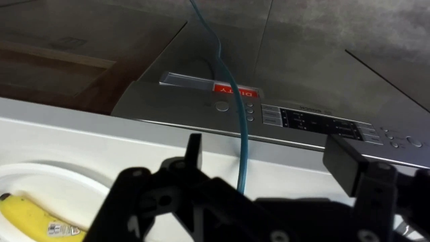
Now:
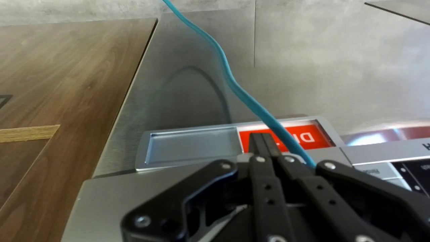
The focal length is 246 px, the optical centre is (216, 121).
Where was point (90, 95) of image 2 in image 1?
[134, 53]
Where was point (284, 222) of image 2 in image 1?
on the gripper
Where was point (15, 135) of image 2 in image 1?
[91, 60]
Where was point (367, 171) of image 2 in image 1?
[266, 107]
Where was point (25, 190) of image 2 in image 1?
[98, 82]
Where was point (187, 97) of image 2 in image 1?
[193, 66]
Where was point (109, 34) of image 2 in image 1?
[150, 22]
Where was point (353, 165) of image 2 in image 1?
[261, 104]
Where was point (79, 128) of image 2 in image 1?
[127, 66]
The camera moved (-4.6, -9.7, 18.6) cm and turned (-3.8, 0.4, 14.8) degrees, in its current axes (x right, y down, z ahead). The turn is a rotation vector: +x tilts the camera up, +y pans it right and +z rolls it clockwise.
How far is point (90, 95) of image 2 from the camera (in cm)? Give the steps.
Match in image 1: (134, 53)
Lens distortion: small
Without the rotation = (134, 53) rotated by (3.8, -0.4, -14.8) degrees = (114, 59)
Disparity in y = 59 - 95 = -36 px
Pixels from centre = 59 - 121 = -62 px
Depth = (focal length * move down - pixels from centre * move ahead) / disparity = (246 * (-9.7) - (-62) * 18.6) / (-36) = (-2386.2 - (-1153.2)) / (-36) = -1233 / (-36) = 34.2 cm
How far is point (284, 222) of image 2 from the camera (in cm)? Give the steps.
Match in image 1: it moves with the camera, so can't triangulate
Estimated depth ~ 7.6 cm
